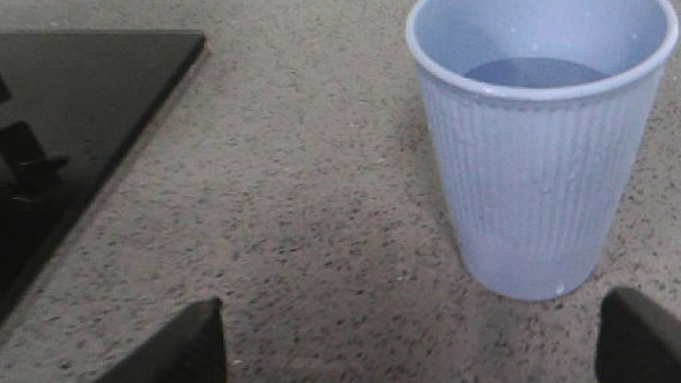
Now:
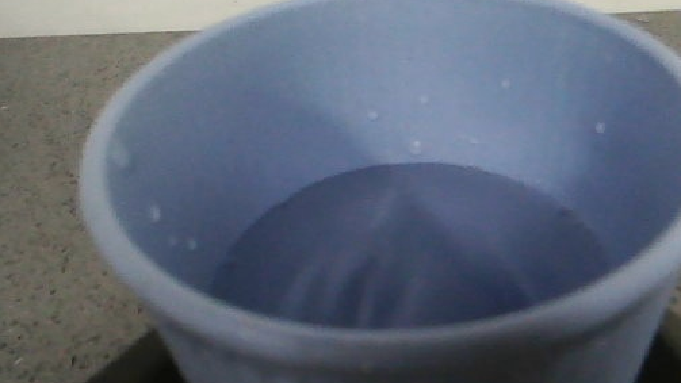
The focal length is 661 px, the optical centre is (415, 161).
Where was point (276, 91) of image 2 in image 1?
[465, 14]
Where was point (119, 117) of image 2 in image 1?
[414, 23]
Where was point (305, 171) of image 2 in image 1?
[473, 56]
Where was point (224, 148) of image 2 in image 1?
[442, 41]
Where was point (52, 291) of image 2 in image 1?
[297, 134]
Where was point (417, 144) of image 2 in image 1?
[531, 44]
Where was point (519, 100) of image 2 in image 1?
[586, 22]
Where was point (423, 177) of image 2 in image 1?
[533, 63]
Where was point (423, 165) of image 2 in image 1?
[533, 56]
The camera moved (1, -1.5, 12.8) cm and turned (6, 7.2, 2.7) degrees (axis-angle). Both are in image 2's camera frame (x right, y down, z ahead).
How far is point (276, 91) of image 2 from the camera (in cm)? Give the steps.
Match in image 1: (465, 14)
Lens distortion: small
Corrected for the turn = (465, 14) rotated by (-6, -7.2, -2.7) degrees = (376, 85)
Disparity in x = 376 - 276 = 100 px
Pixels from centre = 376 - 415 = -39 px
Depth = (focal length · move right - pixels from centre · move ahead) / disparity = (661 · 1 - (-39) · 12.8) / 100 = (661 - (-499.2)) / 100 = 1160.2 / 100 = 11.6 cm
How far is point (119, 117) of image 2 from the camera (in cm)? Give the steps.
Match in image 1: (414, 23)
Lens distortion: small
Corrected for the turn = (414, 23) rotated by (-6, -7.2, -2.7) degrees = (326, 95)
Disparity in x = 326 - 119 = 207 px
Pixels from centre = 326 - 415 = -89 px
Depth = (focal length · move right - pixels from centre · move ahead) / disparity = (661 · 1 - (-89) · 12.8) / 207 = (661 - (-1139.2)) / 207 = 1800.2 / 207 = 8.7 cm
